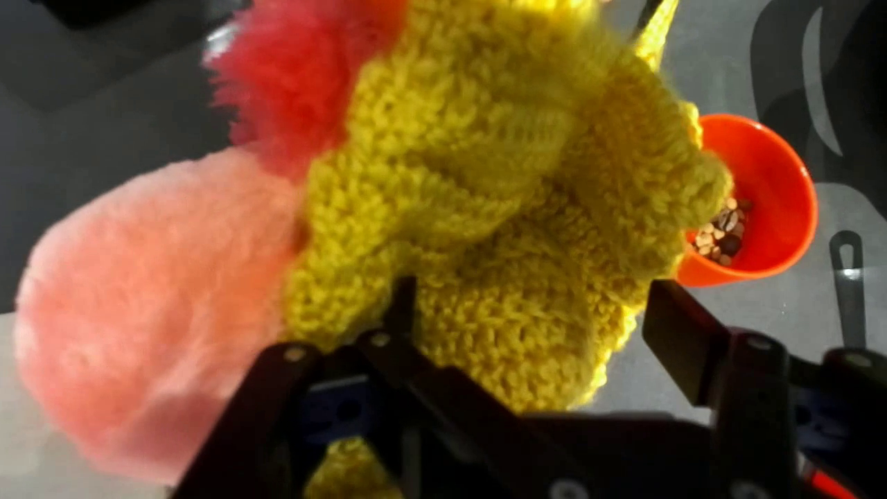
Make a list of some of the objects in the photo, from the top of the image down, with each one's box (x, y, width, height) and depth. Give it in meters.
pink plush toy: [15, 0, 389, 484]; 0.110 m
orange plastic cup: [677, 114, 141, 173]; 0.202 m
black spoon: [829, 230, 38, 119]; 0.252 m

